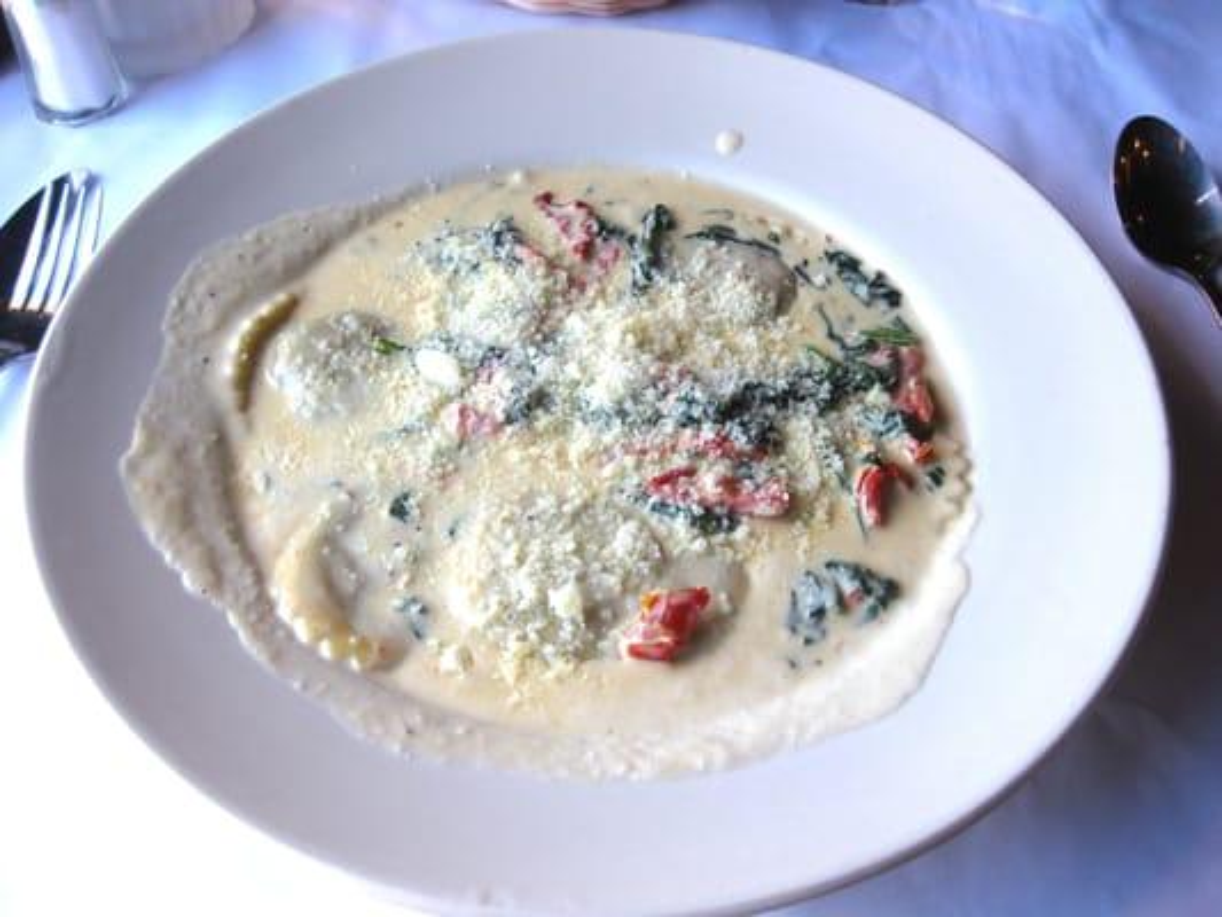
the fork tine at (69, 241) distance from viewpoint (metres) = 0.617
